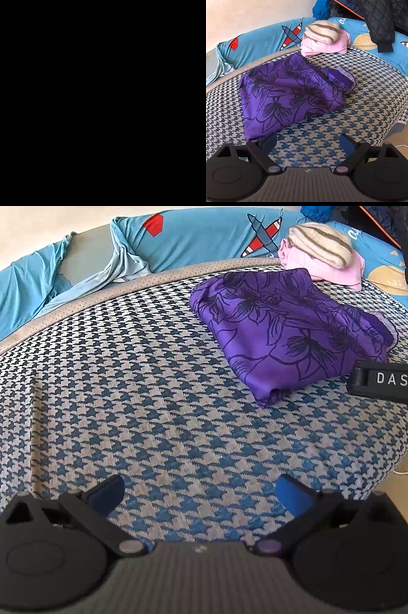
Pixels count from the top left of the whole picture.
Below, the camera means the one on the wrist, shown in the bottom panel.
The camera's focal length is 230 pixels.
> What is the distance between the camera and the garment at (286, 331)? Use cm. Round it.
approximately 26 centimeters
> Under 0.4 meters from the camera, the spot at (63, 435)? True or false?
true
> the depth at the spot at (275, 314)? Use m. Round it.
approximately 0.28 meters
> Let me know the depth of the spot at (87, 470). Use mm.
approximately 220 millimeters
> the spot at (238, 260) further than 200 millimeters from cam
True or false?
true
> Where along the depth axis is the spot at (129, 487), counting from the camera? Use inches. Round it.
approximately 8 inches
